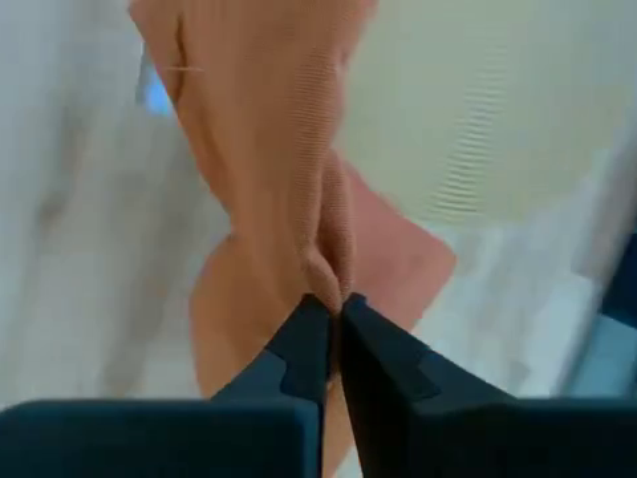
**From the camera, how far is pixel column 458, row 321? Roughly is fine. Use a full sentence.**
The camera sees pixel column 458, row 321 at a depth of 37 centimeters.

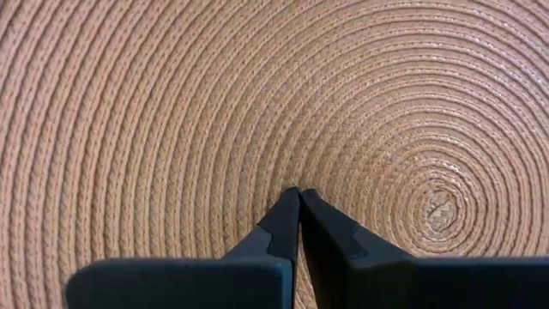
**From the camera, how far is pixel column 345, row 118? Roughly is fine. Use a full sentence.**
The camera sees pixel column 345, row 118 at a depth of 11 centimeters.

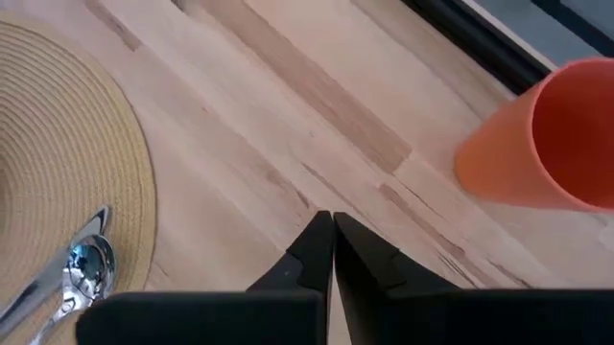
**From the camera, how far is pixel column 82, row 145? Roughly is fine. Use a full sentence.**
The camera sees pixel column 82, row 145 at a depth of 25 centimeters.

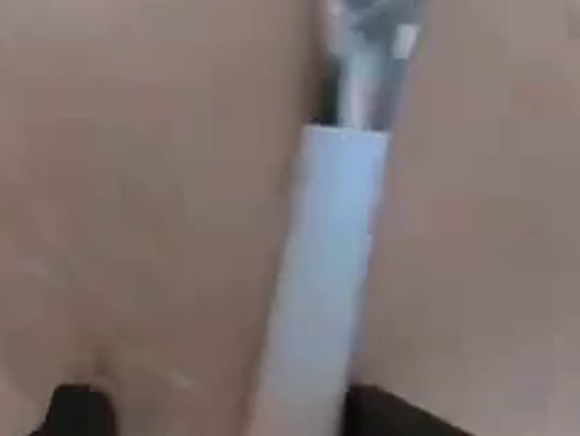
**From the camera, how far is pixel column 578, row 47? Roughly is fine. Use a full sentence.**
The camera sees pixel column 578, row 47 at a depth of 9 centimeters.

